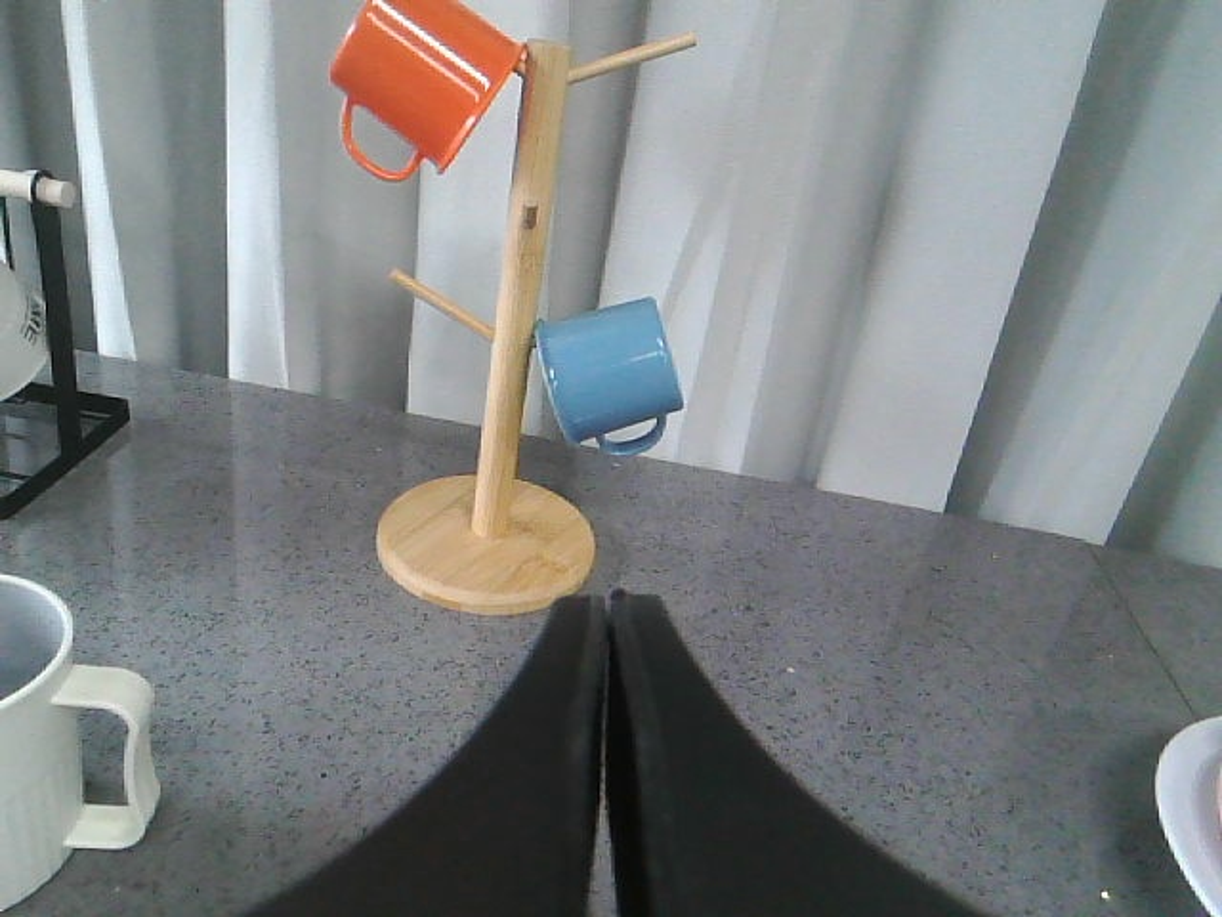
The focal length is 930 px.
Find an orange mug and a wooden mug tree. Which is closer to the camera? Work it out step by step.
Orange mug: at (426, 65), depth ≈ 42.9 cm
Wooden mug tree: at (485, 543), depth ≈ 55.4 cm
Depths: 42.9 < 55.4
Closer to the camera: orange mug
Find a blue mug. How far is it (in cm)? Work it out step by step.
Position in the image: (604, 358)
Edge pixels: (549, 396), (672, 367)
Size in pixels = sqrt((672 - 549)^2 + (396 - 367)^2) = 126 px
Actual size ≈ 6.7 cm
Distance from the camera = focal length * actual size / size in pixels = 930 * 6.7 / 126 = 49.5 cm
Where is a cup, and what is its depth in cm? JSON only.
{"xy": [48, 820], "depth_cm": 33.4}
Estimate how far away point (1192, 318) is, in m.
0.603
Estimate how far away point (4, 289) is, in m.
0.495
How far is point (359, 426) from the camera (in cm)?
67.2
